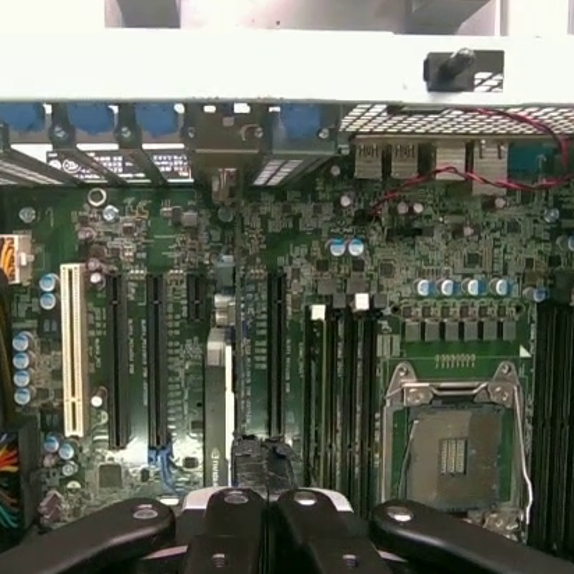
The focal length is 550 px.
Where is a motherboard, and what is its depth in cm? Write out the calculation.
Position in the image: (342, 316)
Edge pixels: (14, 334), (537, 347)
Size in pixels = sqrt((537 - 14)^2 + (347 - 334)^2) = 523 px
Real size ≈ 27.5 cm
Depth = focal length * real size / size in pixels = 550 * 27.5 / 523 = 28.9 cm
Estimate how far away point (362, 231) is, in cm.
28.2
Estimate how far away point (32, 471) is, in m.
0.271
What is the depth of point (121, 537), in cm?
9.2
